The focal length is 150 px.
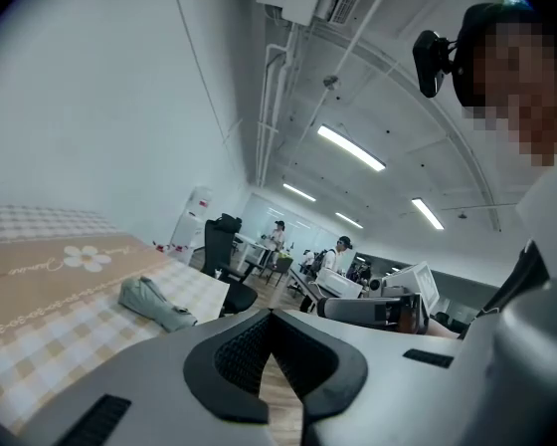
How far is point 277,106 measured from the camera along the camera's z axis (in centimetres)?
180.8

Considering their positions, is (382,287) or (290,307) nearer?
(382,287)

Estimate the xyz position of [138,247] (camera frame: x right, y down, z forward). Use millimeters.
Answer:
(-682, 108, 562)

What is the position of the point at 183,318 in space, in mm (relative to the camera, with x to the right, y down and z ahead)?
(-228, 227, 283)

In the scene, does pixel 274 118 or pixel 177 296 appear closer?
pixel 177 296

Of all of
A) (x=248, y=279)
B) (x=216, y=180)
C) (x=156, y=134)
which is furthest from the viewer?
(x=248, y=279)

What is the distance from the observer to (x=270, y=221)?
192.69 inches

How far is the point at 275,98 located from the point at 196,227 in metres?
2.061

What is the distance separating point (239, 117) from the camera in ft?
7.253

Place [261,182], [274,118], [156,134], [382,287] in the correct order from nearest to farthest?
[382,287] < [156,134] < [274,118] < [261,182]

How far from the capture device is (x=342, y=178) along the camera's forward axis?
4330 millimetres

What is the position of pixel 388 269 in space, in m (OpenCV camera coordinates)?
(3.657, 1.462, 4.267)

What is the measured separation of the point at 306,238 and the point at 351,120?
3.529 m

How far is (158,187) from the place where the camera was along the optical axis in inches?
47.84

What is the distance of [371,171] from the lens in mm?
3374

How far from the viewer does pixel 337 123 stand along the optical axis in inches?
102.46

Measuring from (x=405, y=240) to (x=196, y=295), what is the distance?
539.2cm

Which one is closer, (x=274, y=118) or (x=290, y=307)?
(x=274, y=118)

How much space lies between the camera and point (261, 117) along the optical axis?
2136 millimetres

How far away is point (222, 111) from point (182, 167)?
92.0 cm

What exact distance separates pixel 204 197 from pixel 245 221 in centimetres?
289.5

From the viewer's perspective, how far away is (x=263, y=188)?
4.985 m

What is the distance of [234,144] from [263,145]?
60.9cm
